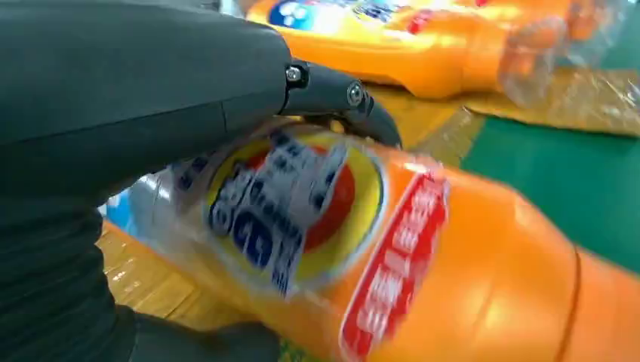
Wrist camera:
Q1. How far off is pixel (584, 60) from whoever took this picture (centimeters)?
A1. It's about 29.9 cm away.

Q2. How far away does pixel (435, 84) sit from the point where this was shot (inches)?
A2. Close to 10.8 in.

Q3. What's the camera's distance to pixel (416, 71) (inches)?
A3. I'd estimate 10.7 in.

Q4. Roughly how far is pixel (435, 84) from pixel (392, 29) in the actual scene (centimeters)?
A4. They're about 6.0 cm apart.

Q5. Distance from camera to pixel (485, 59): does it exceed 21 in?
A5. no

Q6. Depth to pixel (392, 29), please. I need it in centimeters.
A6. I'd estimate 27.6 cm.

